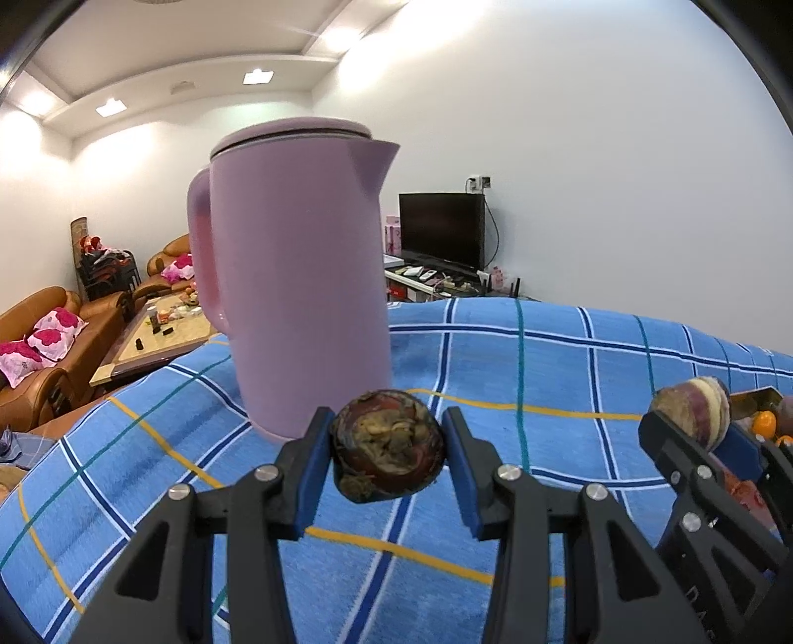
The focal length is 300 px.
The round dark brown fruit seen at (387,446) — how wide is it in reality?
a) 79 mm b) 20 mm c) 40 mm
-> c
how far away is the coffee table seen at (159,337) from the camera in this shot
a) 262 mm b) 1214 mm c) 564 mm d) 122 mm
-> b
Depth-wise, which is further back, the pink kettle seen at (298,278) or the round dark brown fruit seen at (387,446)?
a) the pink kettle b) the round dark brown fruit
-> a
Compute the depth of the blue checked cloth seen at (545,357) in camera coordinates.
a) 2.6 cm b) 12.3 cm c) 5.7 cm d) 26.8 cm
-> d
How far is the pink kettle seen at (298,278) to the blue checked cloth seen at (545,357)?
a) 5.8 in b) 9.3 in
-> b
